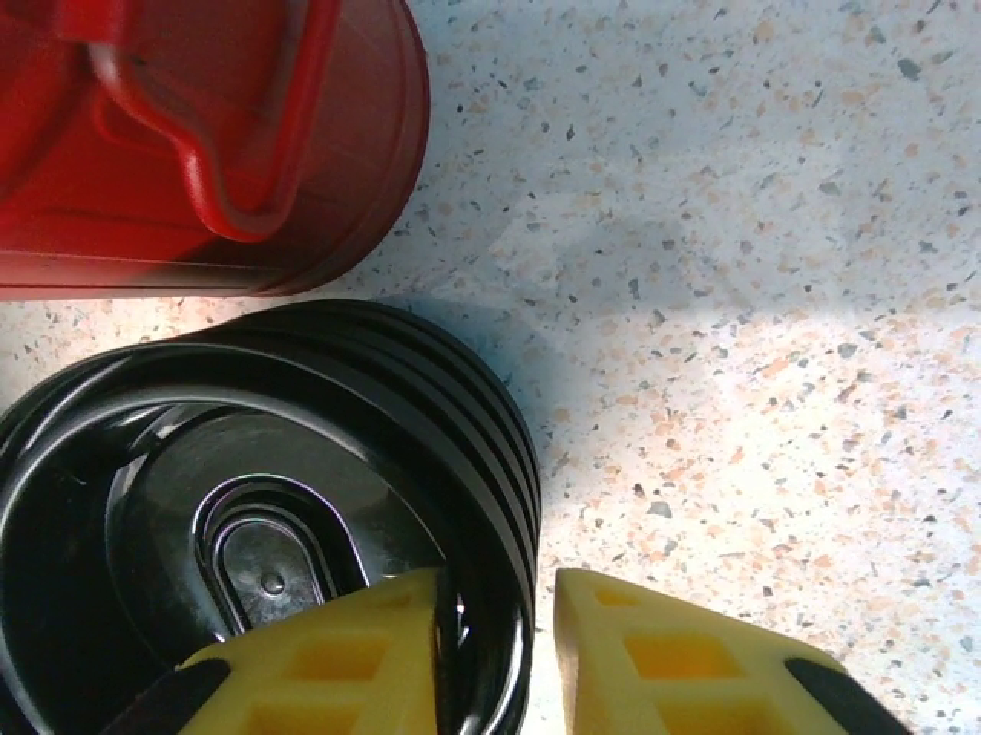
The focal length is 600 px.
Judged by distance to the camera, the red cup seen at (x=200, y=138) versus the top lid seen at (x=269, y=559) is closer.
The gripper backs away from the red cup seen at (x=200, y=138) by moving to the right.
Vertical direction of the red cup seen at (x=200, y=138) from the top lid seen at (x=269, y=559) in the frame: up
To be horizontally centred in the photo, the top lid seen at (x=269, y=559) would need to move right.
